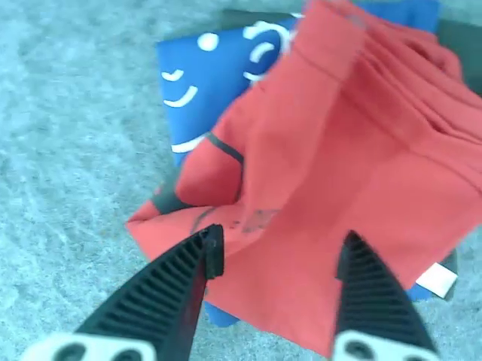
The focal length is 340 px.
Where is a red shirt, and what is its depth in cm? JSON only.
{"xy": [339, 174], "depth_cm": 17.5}
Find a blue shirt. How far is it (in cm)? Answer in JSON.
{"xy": [218, 67], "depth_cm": 17.2}
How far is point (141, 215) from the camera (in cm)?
18.3
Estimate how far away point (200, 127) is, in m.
0.181
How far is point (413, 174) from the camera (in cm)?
17.1
